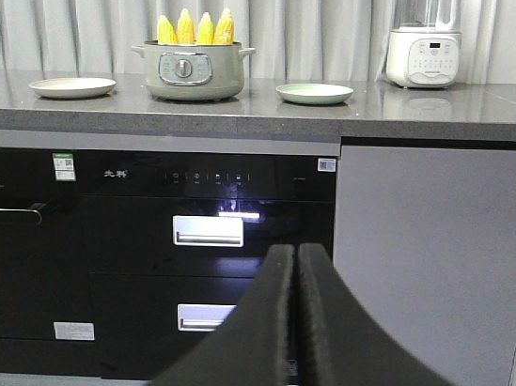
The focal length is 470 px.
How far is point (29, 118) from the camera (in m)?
1.000
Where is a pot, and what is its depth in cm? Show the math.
Position in the image: (181, 72)
Endpoints: (192, 100), (193, 45)
Size in pixels = √((193 - 192)² + (100 - 45)²) = 55 px
Physical size ≈ 12.3 cm
Distance = focal length × physical size / size in pixels = 470 × 12.3 / 55 = 105.1 cm
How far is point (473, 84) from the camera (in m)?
1.593
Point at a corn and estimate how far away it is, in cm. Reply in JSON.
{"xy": [167, 36], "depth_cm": 116.5}
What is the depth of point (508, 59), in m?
1.593
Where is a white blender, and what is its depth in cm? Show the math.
Position in the image: (424, 45)
Endpoints: (394, 21), (460, 25)
Size in pixels = √((460 - 394)² + (25 - 21)²) = 66 px
Physical size ≈ 21.1 cm
Distance = focal length × physical size / size in pixels = 470 × 21.1 / 66 = 150.3 cm
